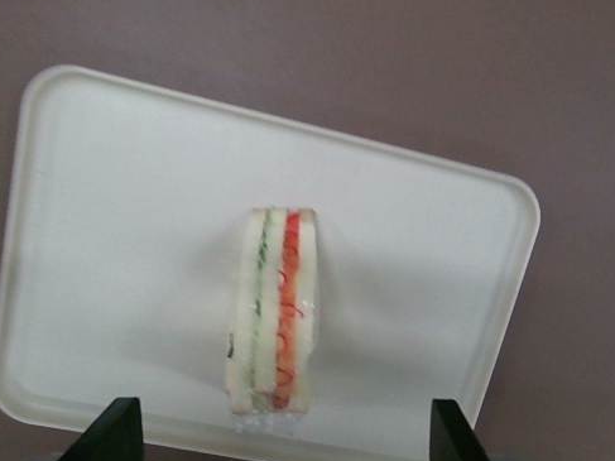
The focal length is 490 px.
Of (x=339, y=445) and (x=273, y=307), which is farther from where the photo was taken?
(x=339, y=445)

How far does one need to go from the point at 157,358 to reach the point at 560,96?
36.6 cm

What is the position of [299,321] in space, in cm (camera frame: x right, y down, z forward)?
(-0.5, 5.8, 31.1)

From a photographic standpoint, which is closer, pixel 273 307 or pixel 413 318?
pixel 273 307

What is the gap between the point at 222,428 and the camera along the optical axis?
1.284ft

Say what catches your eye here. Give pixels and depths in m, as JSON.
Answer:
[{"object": "tray", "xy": [109, 217], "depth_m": 0.362}, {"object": "sandwich", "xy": [277, 318], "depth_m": 0.310}]

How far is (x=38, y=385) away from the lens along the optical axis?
37.9 centimetres

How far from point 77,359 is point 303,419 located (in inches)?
7.19

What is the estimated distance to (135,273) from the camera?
369 mm

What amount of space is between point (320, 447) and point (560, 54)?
35.9cm

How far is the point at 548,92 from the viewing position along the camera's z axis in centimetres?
36.2

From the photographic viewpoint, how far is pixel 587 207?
0.378 meters

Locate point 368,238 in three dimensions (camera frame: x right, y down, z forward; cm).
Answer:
(4.6, 0.6, 37.3)

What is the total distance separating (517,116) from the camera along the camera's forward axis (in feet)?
1.196

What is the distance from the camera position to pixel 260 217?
1.168 feet

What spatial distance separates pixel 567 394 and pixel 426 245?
185mm

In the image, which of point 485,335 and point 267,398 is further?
point 485,335

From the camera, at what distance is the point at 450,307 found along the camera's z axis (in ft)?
1.263
